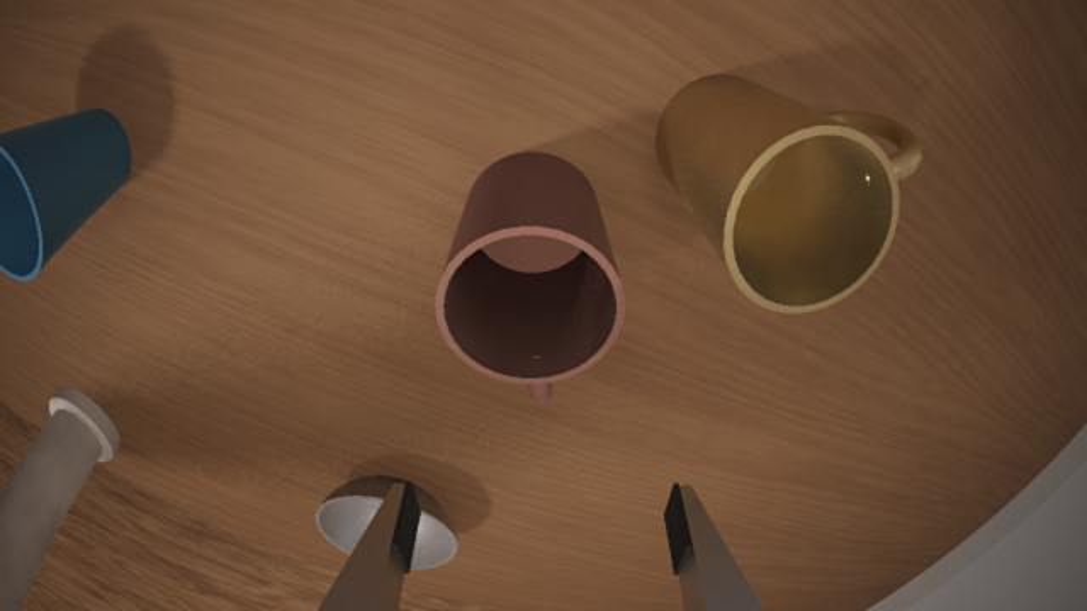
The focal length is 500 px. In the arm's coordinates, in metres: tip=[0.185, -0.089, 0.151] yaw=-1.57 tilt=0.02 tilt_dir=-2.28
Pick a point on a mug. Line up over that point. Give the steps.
Mug: pixel (530, 280)
Going straight down, the gripper lands at: (539, 259)
Gap right in the picture ≈ -0.005 m
Gap up in the picture ≈ -0.008 m
Picture right, in the arm's axes = (cos(yaw), sin(yaw)) = (cos(-1.57), sin(-1.57)) = (0.001, -1.000)
Picture up, in the arm's axes = (-sin(yaw), cos(yaw)) = (1.000, 0.001)
Move = gap right · picture right + gap up · picture up = -0.005 · (0.001, -1.000) + (-0.008) · (1.000, 0.001) = (-0.008, 0.005) m
Goal = tip + move = (0.185, -0.089) + (-0.008, 0.005) = (0.177, -0.084) m
Distance to move = √((-0.008)² + 0.005²) = 0.009 m
Lined up before the move (within 0.02 m)? 0.009 < 0.02, so yes
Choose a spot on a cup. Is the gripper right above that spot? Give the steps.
Cup: pixel (56, 184)
Going straight down, the gripper lands at: (539, 259)
Gap right in the picture ≈ -0.235 m
Gap up in the picture ≈ 0.086 m
Picture right, in the arm's axes = (cos(yaw), sin(yaw)) = (cos(-1.57), sin(-1.57)) = (0.001, -1.000)
Picture up, in the arm's axes = (-sin(yaw), cos(yaw)) = (1.000, 0.001)
Move = gap right · picture right + gap up · picture up = -0.235 · (0.001, -1.000) + 0.086 · (1.000, 0.001) = (0.086, 0.235) m
Goal = tip + move = (0.185, -0.089) + (0.086, 0.235) = (0.271, 0.146) m
Distance to move = √(0.086² + 0.235²) = 0.250 m
Lined up (within 0.02 m)? 0.250 ≥ 0.02, so no
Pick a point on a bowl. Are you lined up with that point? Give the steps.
Bowl: pixel (357, 515)
Going straight down, the gripper lands at: (539, 259)
Gap right in the picture ≈ -0.157 m
Gap up in the picture ≈ -0.240 m
Picture right, in the arm's axes = (cos(yaw), sin(yaw)) = (cos(-1.57), sin(-1.57)) = (0.001, -1.000)
Picture up, in the arm's axes = (-sin(yaw), cos(yaw)) = (1.000, 0.001)
Move = gap right · picture right + gap up · picture up = -0.157 · (0.001, -1.000) + (-0.240) · (1.000, 0.001) = (-0.240, 0.157) m
Goal = tip + move = (0.185, -0.089) + (-0.240, 0.157) = (-0.055, 0.068) m
Distance to move = √((-0.240)² + 0.157²) = 0.287 m
Lined up (within 0.02 m)? 0.287 ≥ 0.02, so no
